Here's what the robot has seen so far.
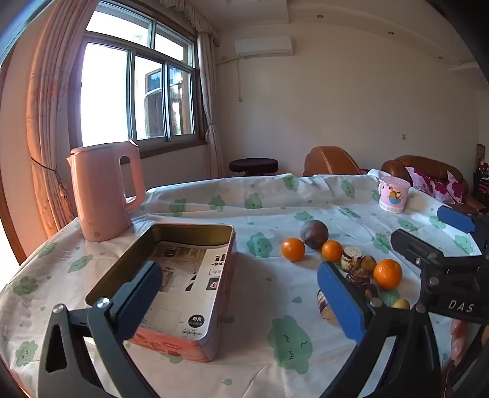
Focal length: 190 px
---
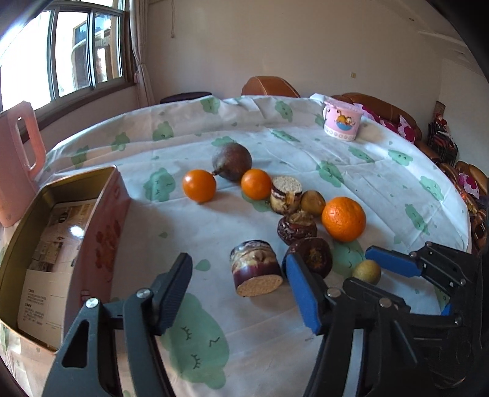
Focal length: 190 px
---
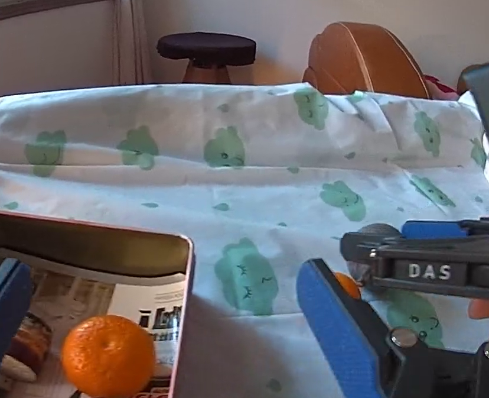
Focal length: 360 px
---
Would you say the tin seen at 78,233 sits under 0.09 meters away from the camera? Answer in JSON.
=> {"answer": false}
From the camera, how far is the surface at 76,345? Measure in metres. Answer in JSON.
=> {"answer_m": 0.15}
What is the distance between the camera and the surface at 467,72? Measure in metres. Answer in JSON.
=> {"answer_m": 2.17}
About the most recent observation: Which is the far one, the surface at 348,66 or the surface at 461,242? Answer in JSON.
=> {"answer": "surface at 348,66"}
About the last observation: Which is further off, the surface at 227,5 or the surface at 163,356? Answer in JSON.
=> {"answer": "surface at 227,5"}
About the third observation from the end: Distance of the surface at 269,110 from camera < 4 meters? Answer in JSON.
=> {"answer": true}
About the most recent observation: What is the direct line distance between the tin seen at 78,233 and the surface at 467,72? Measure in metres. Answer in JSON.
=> {"answer_m": 2.79}
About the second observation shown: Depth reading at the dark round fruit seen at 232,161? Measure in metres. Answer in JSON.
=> {"answer_m": 0.20}
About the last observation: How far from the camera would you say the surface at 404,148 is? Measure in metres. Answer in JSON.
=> {"answer_m": 0.43}
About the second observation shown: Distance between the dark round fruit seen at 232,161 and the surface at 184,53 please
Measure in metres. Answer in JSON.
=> {"answer_m": 2.46}
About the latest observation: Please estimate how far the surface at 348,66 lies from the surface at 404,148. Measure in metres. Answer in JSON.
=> {"answer_m": 1.12}
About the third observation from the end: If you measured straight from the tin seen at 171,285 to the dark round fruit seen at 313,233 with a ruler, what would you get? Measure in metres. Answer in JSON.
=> {"answer_m": 0.23}
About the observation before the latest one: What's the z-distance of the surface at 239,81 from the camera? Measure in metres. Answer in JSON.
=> {"answer_m": 1.98}
